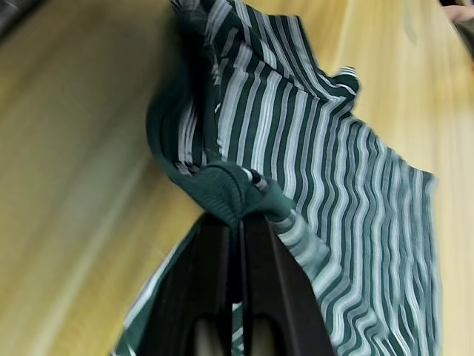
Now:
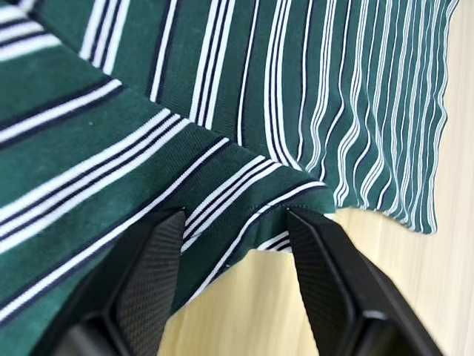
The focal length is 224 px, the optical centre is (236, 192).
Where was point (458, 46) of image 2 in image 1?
[443, 216]
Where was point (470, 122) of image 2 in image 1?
[464, 278]
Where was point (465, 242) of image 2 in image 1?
out of view
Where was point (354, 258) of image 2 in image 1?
on the gripper
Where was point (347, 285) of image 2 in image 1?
on the gripper
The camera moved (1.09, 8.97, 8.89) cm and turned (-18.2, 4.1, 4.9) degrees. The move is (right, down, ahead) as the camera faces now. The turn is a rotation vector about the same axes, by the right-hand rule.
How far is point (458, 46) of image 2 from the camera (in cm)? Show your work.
In image 1: (443, 216)
Lens distortion: too large to triangulate
Depth by eye ≈ 29.6 cm
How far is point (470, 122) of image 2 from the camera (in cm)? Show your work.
In image 1: (464, 278)
Lens distortion: small
With the camera's turn undone = (464, 278) rotated by (18.2, -4.1, -4.9) degrees = (426, 184)
Parallax in y = 184 - 122 = 62 px
Pixels from centre = 184 - 192 = -8 px
Depth = (focal length × move down - pixels from centre × move ahead) / parallax = (224 × 8.97 - (-8) × 8.89) / 62 = (2009.28 - (-71.12)) / 62 = 2080.4 / 62 = 33.6 cm
